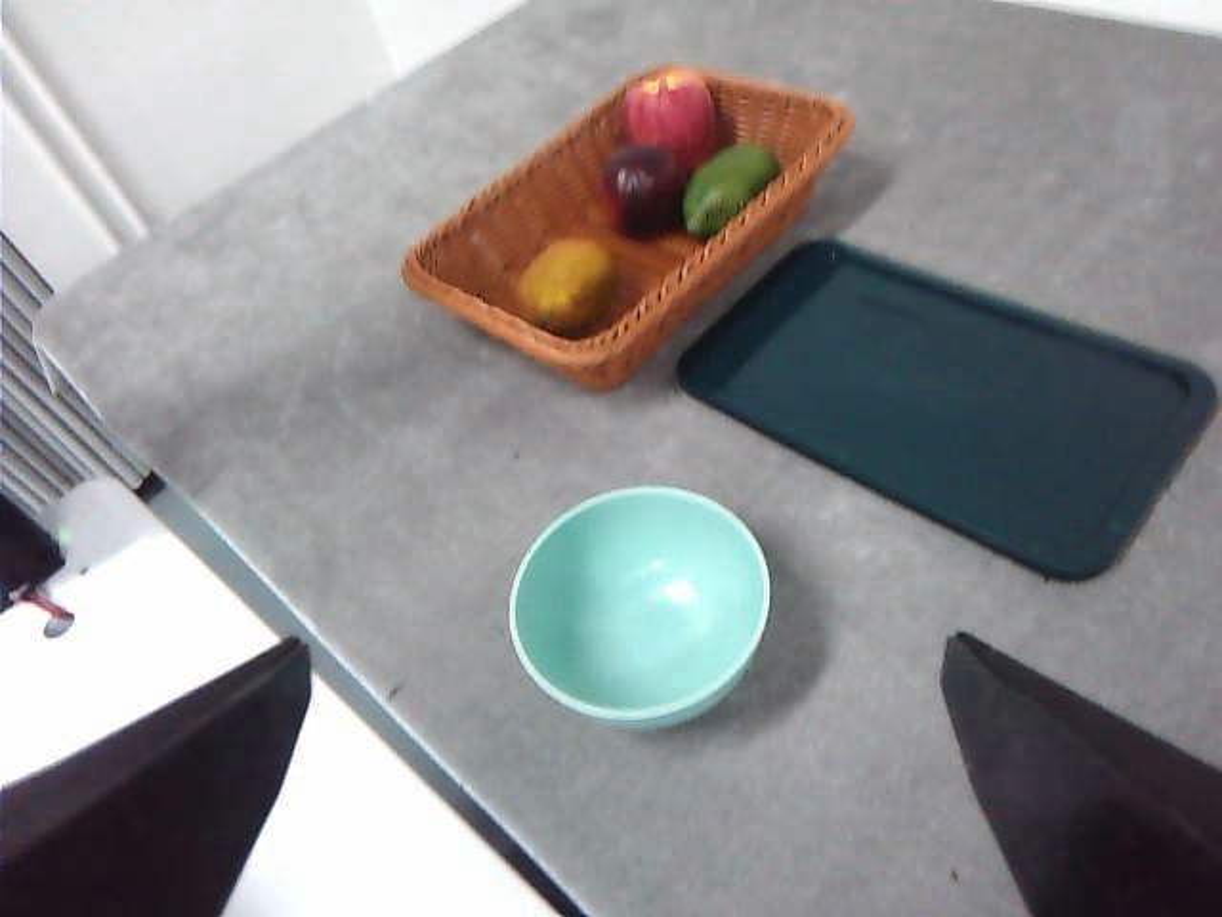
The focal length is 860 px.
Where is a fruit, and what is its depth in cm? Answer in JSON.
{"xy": [722, 186], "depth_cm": 57.0}
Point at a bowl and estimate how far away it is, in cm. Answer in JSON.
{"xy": [638, 602], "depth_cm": 44.2}
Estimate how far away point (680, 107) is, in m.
0.614
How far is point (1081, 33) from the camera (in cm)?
70.9
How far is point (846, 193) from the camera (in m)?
0.632
